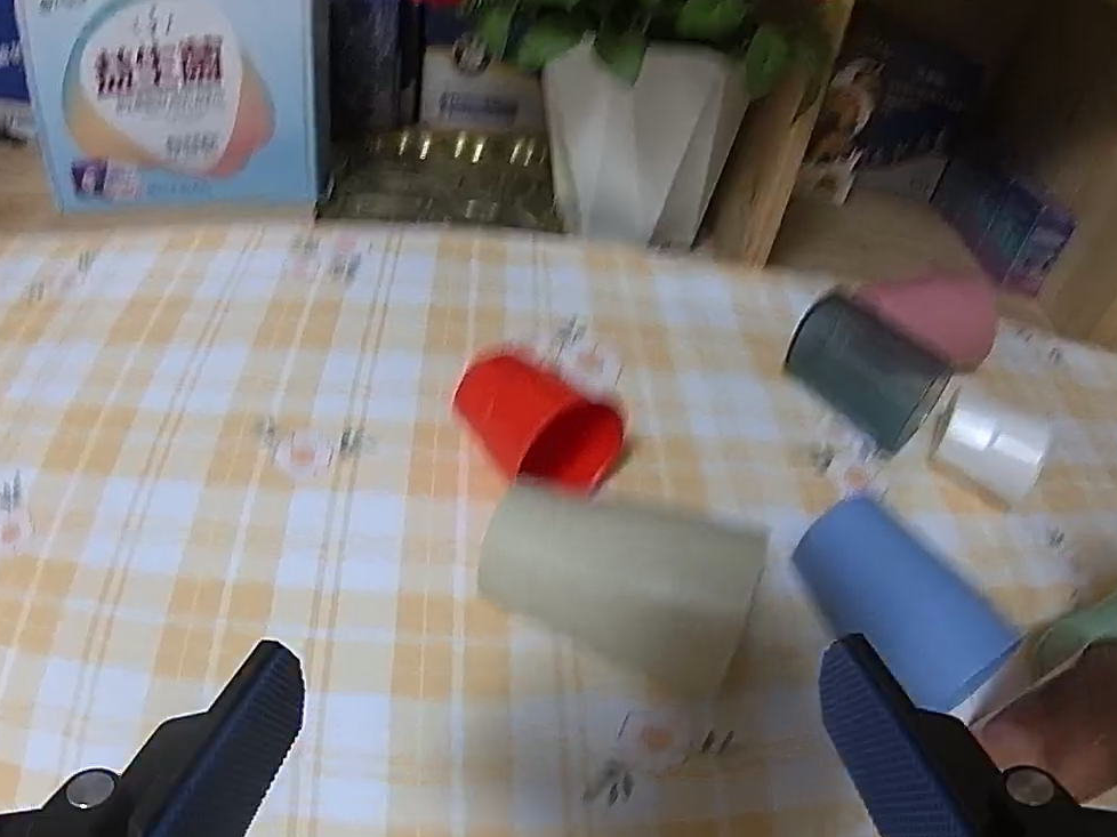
**Question:** Give the true size of the beige cup near (x=648, y=584) along its longest axis.
**Answer:** approximately 10.5 cm

**Question:** In this picture, how far from the camera is the red cup near (x=533, y=424)?
**Answer:** approximately 30.3 cm

**Question:** What would the red cup near (x=533, y=424) measure tip to tip?
**Answer:** approximately 8.7 cm

